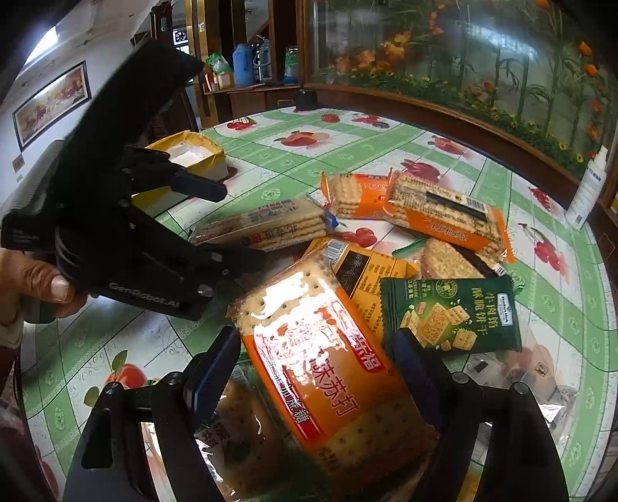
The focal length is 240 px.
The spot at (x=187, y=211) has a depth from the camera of 0.235 m.
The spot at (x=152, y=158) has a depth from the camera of 0.140 m.
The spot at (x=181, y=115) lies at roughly 0.868 m from the camera.
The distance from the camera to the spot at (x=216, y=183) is 0.187 m.
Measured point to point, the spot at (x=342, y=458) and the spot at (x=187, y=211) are 0.263 m apart.
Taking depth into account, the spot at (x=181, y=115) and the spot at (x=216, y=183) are 1.121 m apart.
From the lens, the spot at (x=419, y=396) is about 0.073 m away.
